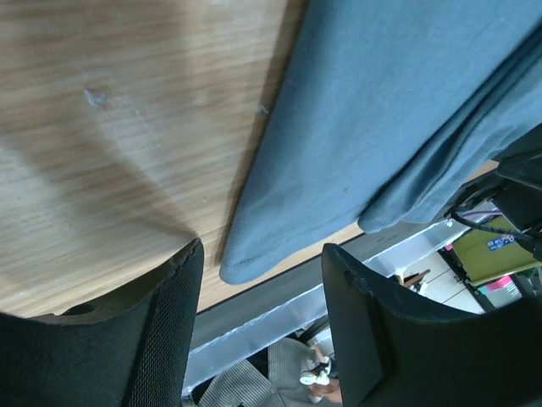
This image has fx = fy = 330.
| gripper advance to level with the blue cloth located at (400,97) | 1 inch |
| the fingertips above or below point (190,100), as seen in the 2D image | below |
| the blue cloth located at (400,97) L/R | right |
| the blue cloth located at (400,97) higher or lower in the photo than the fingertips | higher |
